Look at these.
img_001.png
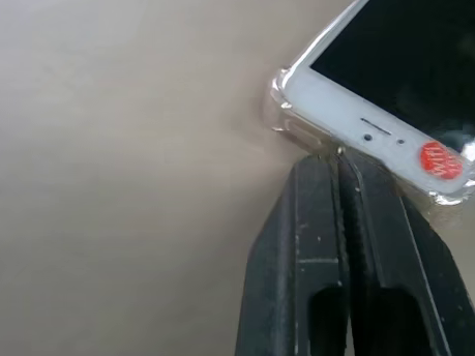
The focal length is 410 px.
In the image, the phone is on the right.
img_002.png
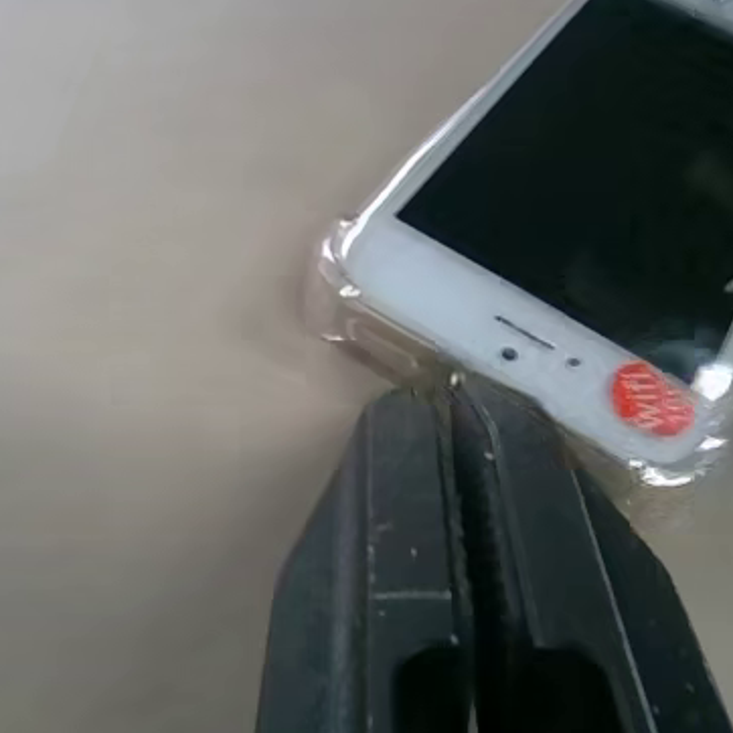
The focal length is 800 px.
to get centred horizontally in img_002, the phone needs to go left.
